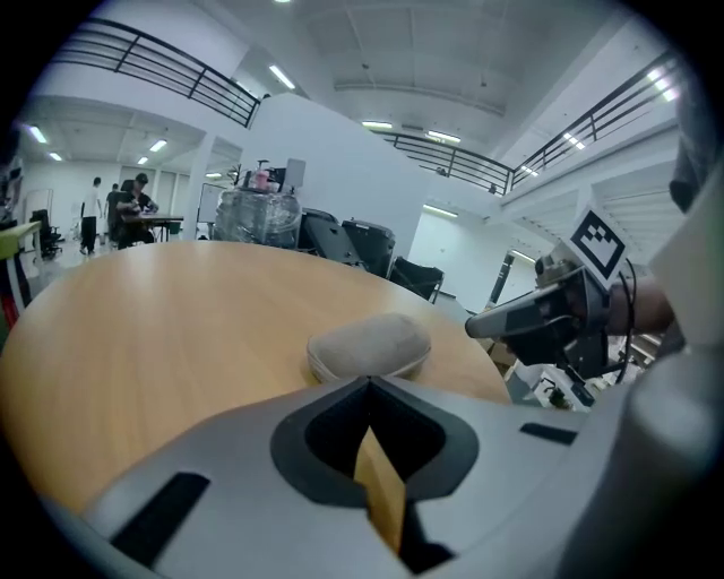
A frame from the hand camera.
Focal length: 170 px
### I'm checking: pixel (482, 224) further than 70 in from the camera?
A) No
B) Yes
B

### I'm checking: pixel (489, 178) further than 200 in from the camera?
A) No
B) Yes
A

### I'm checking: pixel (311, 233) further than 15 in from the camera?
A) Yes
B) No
A

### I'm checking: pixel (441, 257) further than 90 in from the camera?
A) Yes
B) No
A

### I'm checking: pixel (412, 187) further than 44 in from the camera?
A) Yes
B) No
A

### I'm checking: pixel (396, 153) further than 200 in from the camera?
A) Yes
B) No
B

